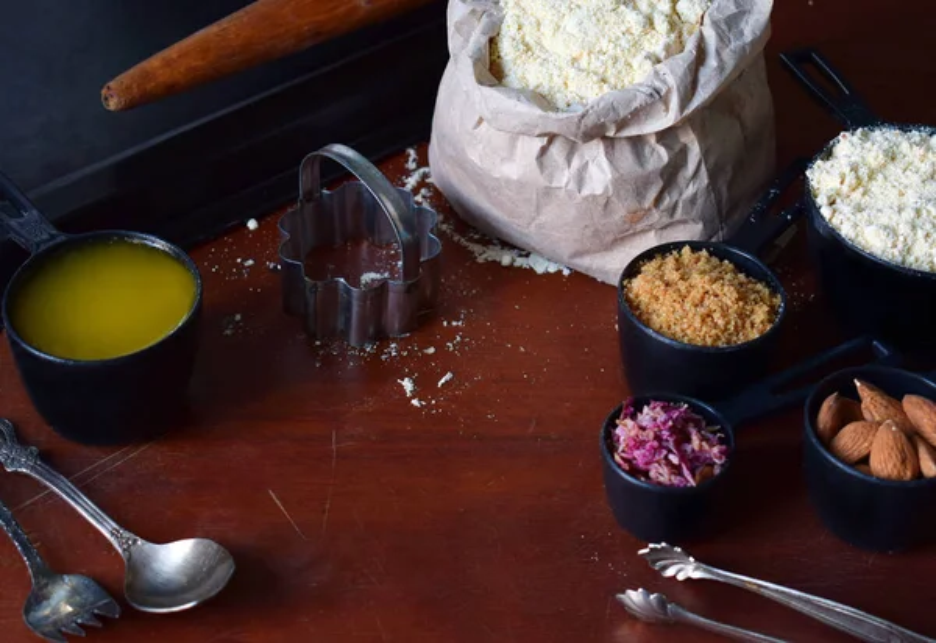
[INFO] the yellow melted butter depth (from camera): 73.0 cm
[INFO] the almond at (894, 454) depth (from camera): 67.6 cm
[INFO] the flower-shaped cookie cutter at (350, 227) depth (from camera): 82.7 cm
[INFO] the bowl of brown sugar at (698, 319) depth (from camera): 72.7 cm
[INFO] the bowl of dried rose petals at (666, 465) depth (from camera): 68.5 cm
